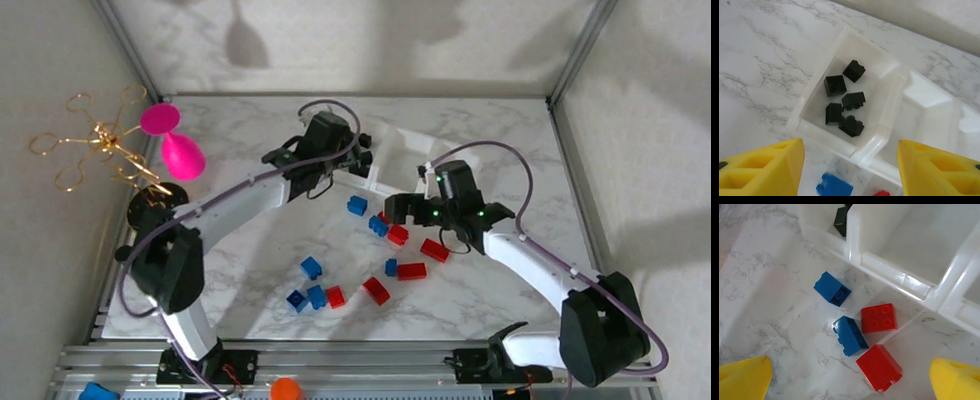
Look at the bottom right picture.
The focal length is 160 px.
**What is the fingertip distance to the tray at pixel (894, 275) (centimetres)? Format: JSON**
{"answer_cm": 12.1}

